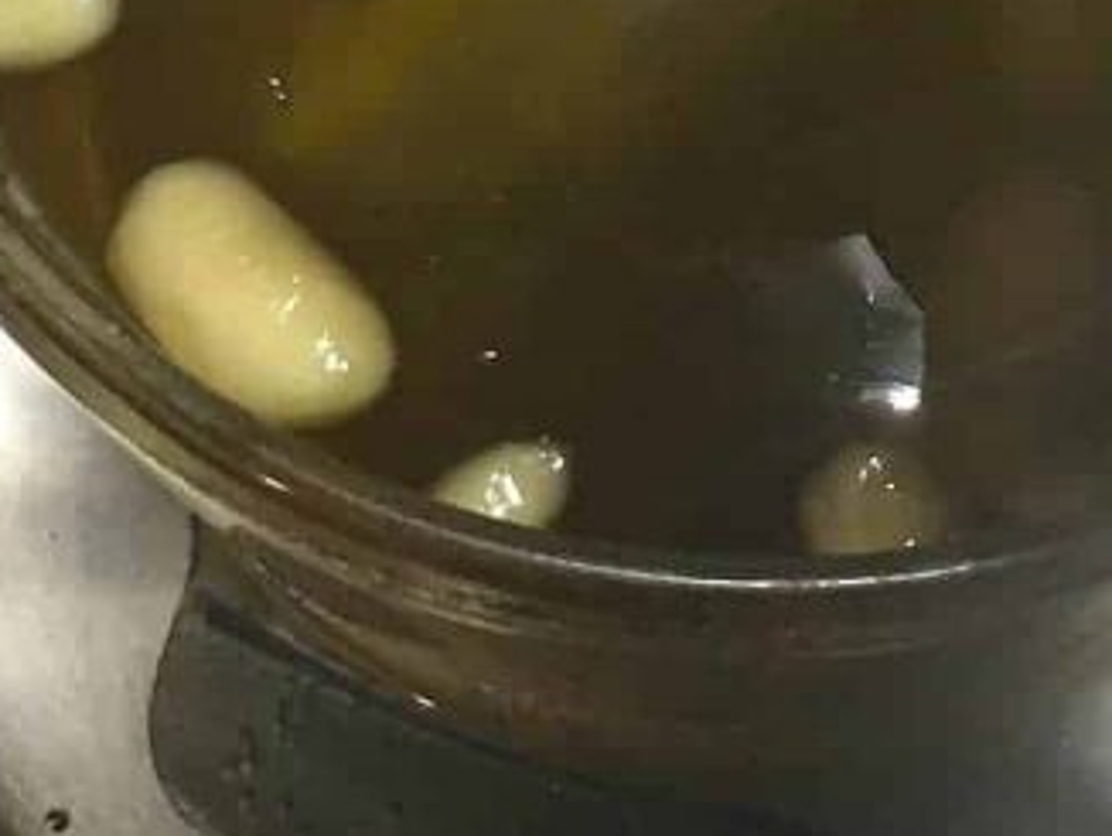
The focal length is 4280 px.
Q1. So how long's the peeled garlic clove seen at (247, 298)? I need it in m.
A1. About 0.024 metres, I think.

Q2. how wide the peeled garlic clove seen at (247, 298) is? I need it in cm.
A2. Just about 1.4 centimetres.

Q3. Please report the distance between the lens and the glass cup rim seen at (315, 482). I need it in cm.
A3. Approximately 29.1 centimetres.

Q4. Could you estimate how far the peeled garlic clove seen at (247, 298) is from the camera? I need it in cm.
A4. Estimated at 32.6 centimetres.

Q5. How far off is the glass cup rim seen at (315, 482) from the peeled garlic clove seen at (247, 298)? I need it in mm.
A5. That's roughly 38 millimetres.

